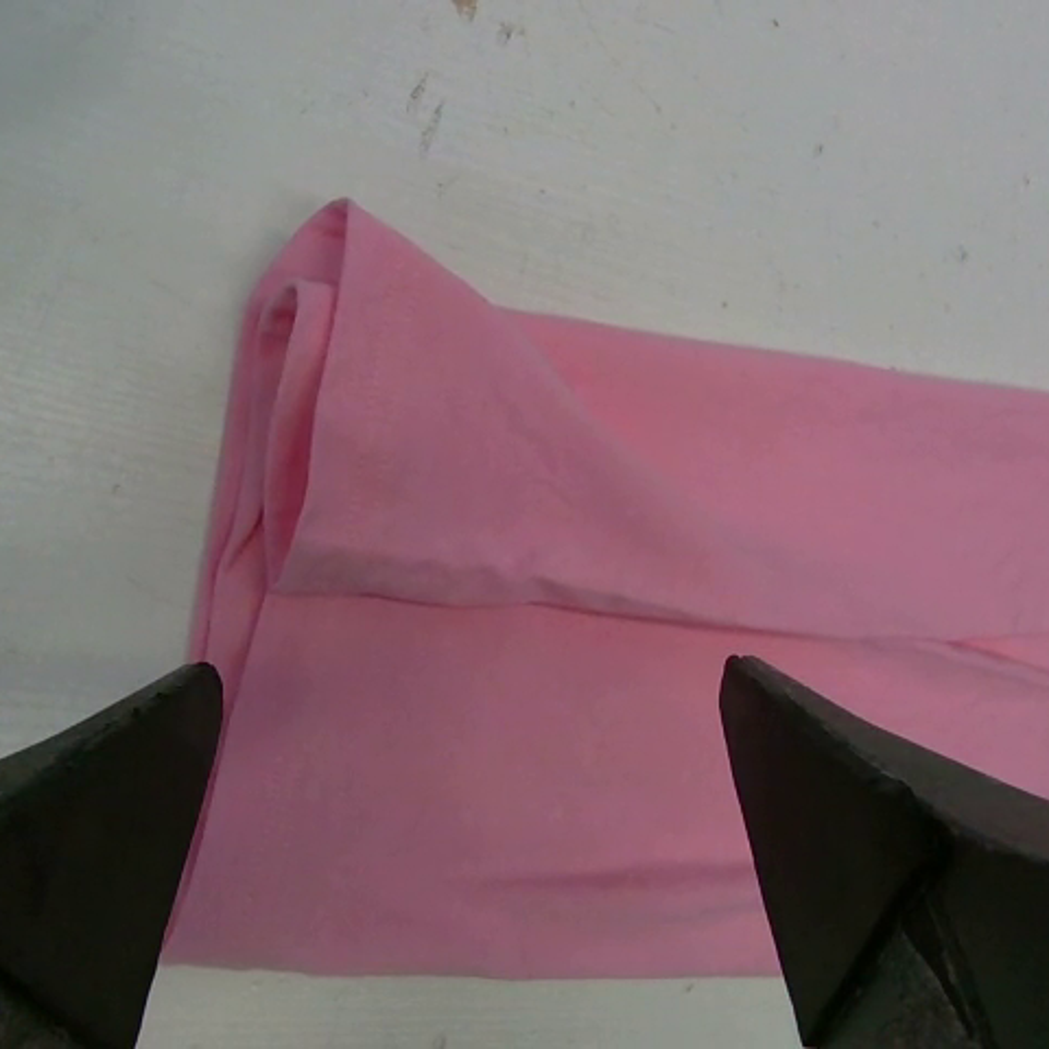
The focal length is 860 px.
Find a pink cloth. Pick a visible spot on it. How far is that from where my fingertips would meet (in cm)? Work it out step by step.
Where the fingertips would meet: pixel (471, 672), depth ~ 14.8 cm
Pink cloth: pixel (501, 534), depth ~ 23.2 cm
Forward = object depth - fingertip depth = 23.2 - 14.8 = 8.4 cm
Right of the fingertips ~ 0.3 cm
Down from the fingertips ~ -2.4 cm
Distance = sqrt(forward**2 + right**2 + down**2) = sqrt(8.4**2 + 0.3**2 + (-2.4)**2) = 8.7 cm
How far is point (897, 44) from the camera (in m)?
0.317
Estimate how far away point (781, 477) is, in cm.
29.2
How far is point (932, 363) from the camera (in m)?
0.321
